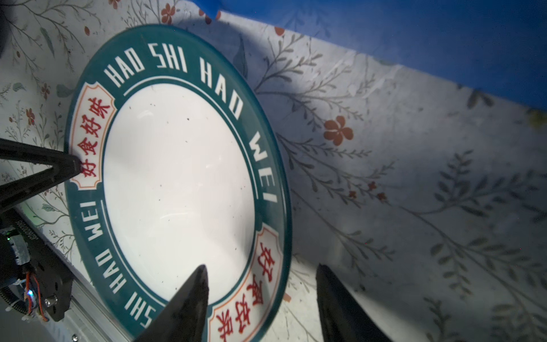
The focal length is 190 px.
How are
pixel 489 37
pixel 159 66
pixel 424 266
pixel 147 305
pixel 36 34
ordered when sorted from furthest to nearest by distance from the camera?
pixel 36 34, pixel 147 305, pixel 159 66, pixel 424 266, pixel 489 37

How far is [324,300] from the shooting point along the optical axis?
0.274ft

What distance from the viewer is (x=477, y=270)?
0.085m

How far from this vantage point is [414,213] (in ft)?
0.300

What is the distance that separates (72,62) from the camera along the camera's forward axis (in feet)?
0.585

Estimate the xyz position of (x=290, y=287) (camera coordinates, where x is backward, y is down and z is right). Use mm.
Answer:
(-120, 71, 17)

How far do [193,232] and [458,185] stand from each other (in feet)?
0.480

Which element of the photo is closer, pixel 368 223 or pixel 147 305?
pixel 368 223

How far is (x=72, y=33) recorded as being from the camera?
0.568 ft

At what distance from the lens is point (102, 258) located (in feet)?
0.552

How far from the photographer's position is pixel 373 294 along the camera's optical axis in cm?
10.2

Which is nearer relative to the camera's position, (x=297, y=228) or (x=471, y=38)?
(x=471, y=38)

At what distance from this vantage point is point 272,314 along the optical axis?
0.097 metres

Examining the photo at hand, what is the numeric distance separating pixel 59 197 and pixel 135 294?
15.2 cm

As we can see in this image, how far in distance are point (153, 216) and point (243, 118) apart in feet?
0.350

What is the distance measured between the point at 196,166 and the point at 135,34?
0.258 ft

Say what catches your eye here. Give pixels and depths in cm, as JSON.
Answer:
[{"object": "plate", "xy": [177, 177], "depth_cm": 13.1}]

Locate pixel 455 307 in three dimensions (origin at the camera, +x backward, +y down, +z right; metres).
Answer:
(-0.089, 0.061, 0.089)
